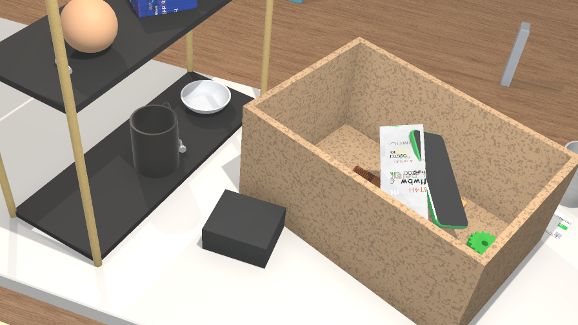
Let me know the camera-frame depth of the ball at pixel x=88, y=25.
77.0 centimeters
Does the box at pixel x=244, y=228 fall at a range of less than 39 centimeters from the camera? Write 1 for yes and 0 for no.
0
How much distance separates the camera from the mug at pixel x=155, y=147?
99.1 centimeters
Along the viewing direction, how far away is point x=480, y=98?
256.8 centimeters
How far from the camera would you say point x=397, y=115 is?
108.5 centimeters
